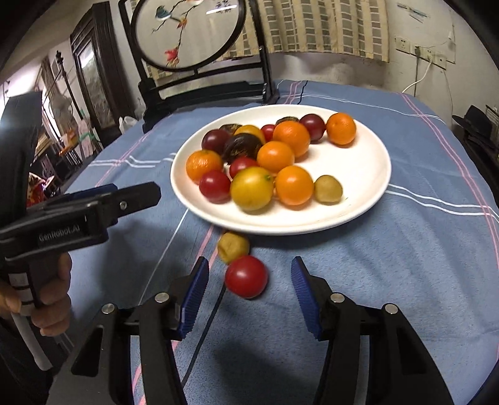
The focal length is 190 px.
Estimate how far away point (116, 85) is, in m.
0.98
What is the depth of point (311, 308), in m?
0.08
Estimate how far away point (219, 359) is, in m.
0.10
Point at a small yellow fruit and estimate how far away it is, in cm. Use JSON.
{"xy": [233, 246], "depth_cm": 14.2}
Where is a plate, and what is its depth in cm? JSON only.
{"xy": [361, 166], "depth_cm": 19.0}
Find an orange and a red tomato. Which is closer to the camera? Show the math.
Orange: at (293, 180), depth ≈ 15.6 cm
Red tomato: at (246, 276), depth ≈ 12.2 cm
Depths: 12.2 < 15.6
Closer to the camera: red tomato
